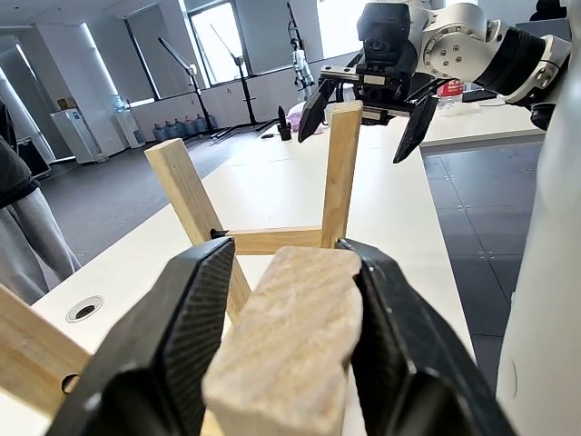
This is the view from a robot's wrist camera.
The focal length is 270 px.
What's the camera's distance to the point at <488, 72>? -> ~27.8 cm
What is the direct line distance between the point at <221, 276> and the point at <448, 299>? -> ~33.4 cm
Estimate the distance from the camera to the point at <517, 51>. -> ~26.3 cm
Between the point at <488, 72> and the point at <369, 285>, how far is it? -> ~32.9 cm
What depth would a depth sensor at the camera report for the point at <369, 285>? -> ~6.8 cm
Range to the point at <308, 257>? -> ~8.1 cm
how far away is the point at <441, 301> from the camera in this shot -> ~33.2 cm
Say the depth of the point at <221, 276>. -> ~8.4 cm
